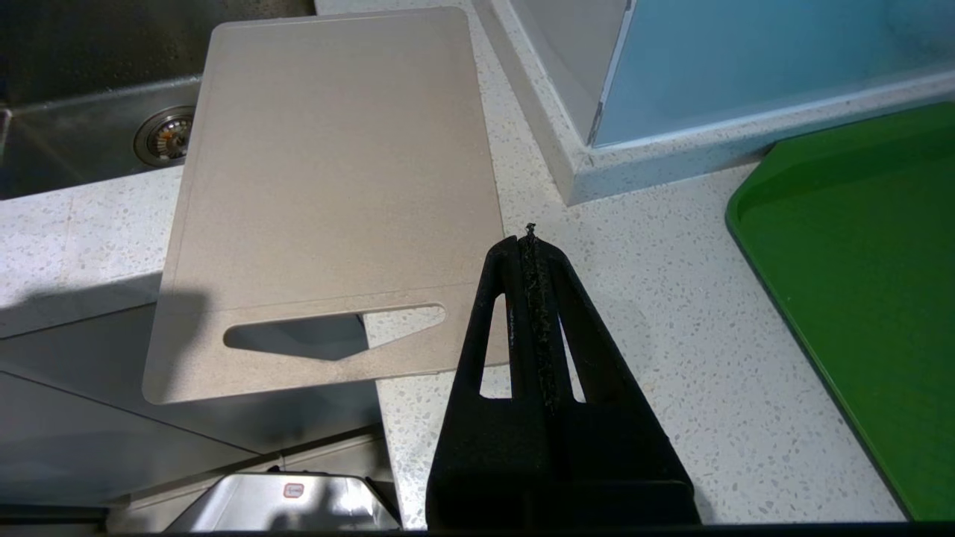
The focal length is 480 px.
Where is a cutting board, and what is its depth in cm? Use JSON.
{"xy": [336, 222], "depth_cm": 37.5}
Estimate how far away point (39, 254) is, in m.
0.363
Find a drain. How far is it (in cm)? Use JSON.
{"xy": [160, 142], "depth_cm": 71.6}
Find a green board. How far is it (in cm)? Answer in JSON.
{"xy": [840, 211], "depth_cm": 39.3}
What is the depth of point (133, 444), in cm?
68.5
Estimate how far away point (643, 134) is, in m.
0.359
